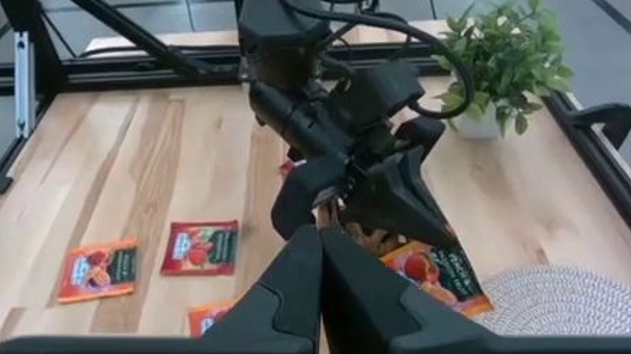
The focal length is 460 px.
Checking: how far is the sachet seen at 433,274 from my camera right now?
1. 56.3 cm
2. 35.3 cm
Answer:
2. 35.3 cm
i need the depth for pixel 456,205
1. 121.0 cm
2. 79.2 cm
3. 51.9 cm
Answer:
3. 51.9 cm
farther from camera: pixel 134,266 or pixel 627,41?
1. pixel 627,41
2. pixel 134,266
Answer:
1. pixel 627,41
